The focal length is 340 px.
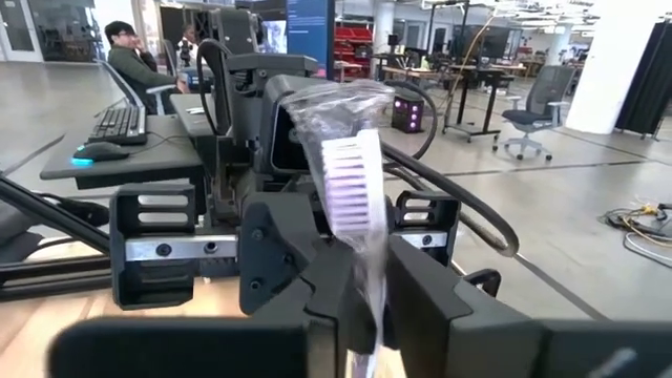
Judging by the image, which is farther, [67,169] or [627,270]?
[627,270]

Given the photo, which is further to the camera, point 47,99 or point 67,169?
point 47,99

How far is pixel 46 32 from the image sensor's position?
4.712m

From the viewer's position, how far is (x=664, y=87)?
511.6cm

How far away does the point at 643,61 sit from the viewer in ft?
17.096

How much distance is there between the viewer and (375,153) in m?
0.099

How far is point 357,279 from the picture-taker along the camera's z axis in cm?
10.2

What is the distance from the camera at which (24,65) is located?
4.897m

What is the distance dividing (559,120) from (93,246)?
16.044 feet

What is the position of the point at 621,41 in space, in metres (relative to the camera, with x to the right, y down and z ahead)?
(4.263, -2.224, 5.022)

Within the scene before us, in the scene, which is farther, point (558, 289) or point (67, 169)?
point (558, 289)

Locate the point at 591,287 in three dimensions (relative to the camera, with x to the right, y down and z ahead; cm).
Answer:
(155.4, 59.0, 204.0)

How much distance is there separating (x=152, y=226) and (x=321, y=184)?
0.100 meters

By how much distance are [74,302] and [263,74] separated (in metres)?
0.521

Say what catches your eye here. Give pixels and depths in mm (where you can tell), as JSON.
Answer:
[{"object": "wrapped handle", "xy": [366, 278], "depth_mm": 102}, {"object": "clear wrapper", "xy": [352, 189]}]

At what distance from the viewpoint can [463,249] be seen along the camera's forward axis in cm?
236.4

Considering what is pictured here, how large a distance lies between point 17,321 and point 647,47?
735.5 centimetres

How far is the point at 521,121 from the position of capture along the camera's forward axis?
170.02 inches
